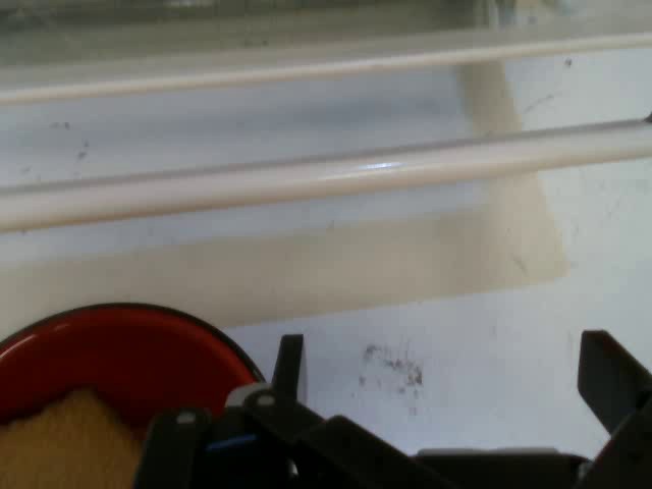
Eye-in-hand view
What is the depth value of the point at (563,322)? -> About 35.4 cm.
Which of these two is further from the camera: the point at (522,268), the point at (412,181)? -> The point at (522,268).
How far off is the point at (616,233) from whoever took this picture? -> About 38.6 cm.
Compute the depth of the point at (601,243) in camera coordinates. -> About 38.2 cm.
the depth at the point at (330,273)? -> About 36.6 cm.
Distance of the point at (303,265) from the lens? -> About 36.9 cm.
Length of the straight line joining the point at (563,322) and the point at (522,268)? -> About 3.9 cm.
